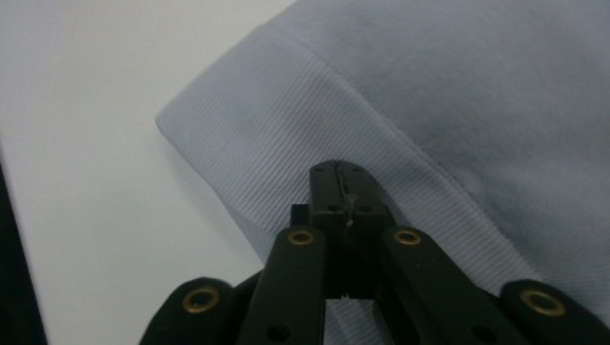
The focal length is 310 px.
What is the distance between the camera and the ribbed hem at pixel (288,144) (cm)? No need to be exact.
10 cm
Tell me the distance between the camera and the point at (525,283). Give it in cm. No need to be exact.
6 cm
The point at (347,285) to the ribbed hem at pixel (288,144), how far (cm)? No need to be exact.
5 cm
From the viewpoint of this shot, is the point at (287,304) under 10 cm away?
yep
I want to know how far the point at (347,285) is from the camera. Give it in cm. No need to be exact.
8 cm
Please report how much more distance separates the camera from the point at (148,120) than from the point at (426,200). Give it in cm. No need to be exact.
6 cm
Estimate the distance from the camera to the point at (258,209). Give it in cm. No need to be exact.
10 cm
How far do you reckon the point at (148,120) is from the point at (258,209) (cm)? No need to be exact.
9 cm
